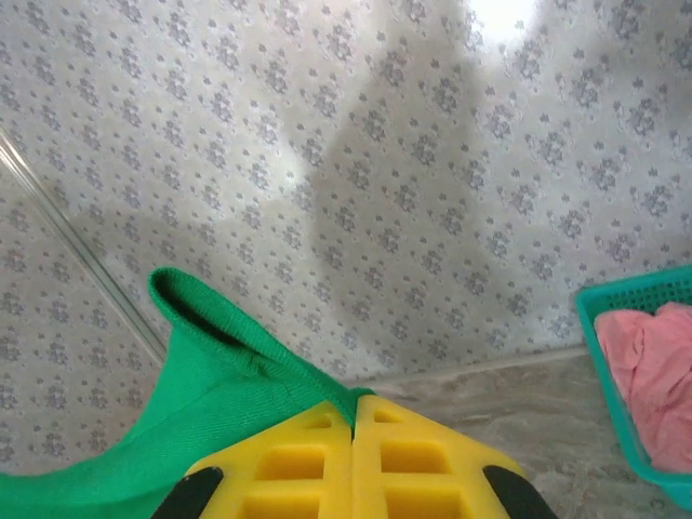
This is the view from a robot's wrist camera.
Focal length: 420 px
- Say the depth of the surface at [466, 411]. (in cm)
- 73.1 cm from the camera.
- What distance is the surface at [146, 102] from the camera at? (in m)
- 0.739 m from the camera.
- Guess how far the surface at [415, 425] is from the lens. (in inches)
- Close to 3.0 in.
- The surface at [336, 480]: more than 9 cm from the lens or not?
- No.
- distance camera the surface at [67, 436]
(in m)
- 0.825 m or so.
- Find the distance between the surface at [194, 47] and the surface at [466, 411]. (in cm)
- It's about 75.8 cm.
